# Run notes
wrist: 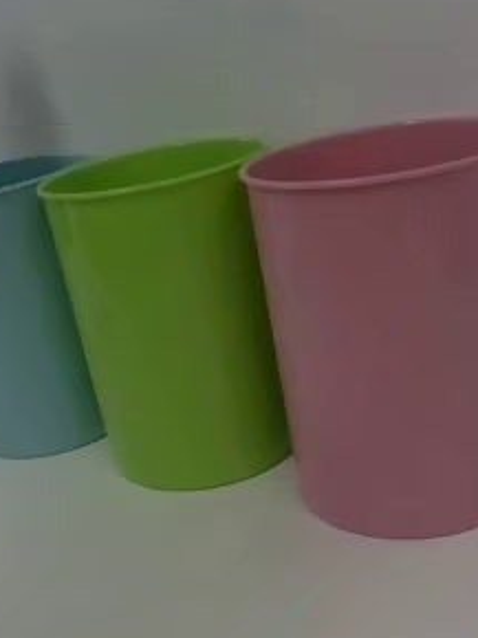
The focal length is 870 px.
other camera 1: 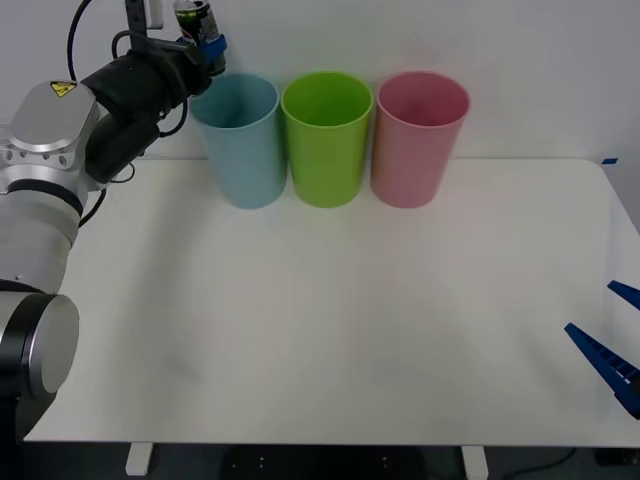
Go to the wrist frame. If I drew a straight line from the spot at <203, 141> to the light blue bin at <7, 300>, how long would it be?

Approx. 0.178 meters.

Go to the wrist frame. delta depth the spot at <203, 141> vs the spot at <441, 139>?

Approx. 0.095 meters.

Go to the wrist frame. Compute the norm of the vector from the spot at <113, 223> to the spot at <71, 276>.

Approx. 0.061 meters.

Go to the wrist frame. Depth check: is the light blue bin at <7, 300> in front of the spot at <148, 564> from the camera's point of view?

Nope.

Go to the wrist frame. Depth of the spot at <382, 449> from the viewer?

Approx. 0.479 meters.

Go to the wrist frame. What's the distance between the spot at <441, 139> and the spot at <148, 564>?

Approx. 0.306 meters.

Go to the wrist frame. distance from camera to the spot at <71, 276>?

Approx. 0.553 meters.

